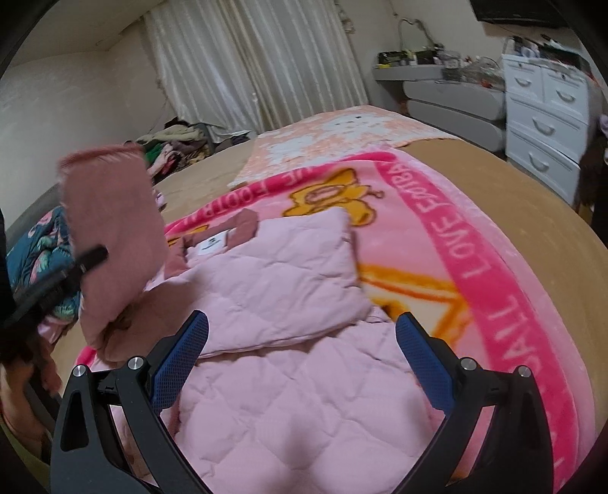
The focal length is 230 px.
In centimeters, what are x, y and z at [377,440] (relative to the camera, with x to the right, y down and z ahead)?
(6.0, 15.3, 13.3)

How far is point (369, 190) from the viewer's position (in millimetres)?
450

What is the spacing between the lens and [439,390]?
0.06 metres

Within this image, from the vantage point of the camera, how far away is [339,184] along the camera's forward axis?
0.52m

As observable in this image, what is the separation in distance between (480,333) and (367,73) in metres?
2.83

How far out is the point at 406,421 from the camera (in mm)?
137

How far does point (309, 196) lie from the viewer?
520 millimetres

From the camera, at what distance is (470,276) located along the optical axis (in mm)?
236

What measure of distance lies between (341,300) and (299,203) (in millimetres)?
326

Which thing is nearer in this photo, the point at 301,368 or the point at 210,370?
the point at 301,368

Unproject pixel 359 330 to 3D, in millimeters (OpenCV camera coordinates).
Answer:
(56, 79, 215)

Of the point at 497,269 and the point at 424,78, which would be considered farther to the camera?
the point at 424,78

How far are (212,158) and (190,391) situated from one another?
1513 mm

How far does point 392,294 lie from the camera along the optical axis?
26.5cm

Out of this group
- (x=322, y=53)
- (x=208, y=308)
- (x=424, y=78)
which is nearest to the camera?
(x=208, y=308)

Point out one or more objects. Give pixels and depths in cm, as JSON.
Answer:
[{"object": "pink blanket", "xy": [490, 266], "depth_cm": 23.1}, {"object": "pink quilted jacket", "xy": [288, 380], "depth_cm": 20.5}, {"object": "orange-white blanket", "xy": [342, 133], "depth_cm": 86.9}, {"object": "grey dresser", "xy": [452, 95], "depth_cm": 104.7}, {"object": "chest", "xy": [281, 273], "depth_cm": 28.4}]

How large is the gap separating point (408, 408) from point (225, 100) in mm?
2814

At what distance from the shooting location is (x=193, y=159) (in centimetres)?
198.0
